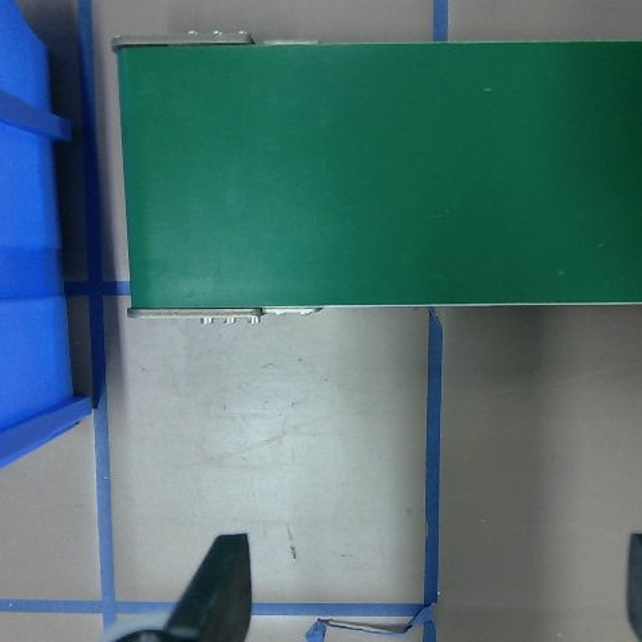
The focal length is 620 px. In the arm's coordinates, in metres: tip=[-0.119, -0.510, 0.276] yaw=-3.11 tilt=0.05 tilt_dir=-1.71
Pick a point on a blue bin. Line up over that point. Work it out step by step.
Blue bin: pixel (20, 401)
Spot straight below the gripper: (414, 379)
Error right in the image ≈ -0.242 m
Error up in the image ≈ 0.002 m
Image right, in the arm's axes = (cos(yaw), sin(yaw)) = (cos(-3.11), sin(-3.11)) = (-1.000, -0.032)
Image up, in the arm's axes = (-sin(yaw), cos(yaw)) = (0.032, -1.000)
Move = error right × image right + error up × image up = -0.242 × (-1.000, -0.032) + 0.002 × (0.032, -1.000) = (0.242, 0.006) m
Target = tip + move = (-0.119, -0.510) + (0.242, 0.006) = (0.123, -0.504) m
Length of the move = √(0.242² + 0.006²) = 0.242 m
Lined up to begin with (within 0.02 m)? 0.242 ≥ 0.02, so no
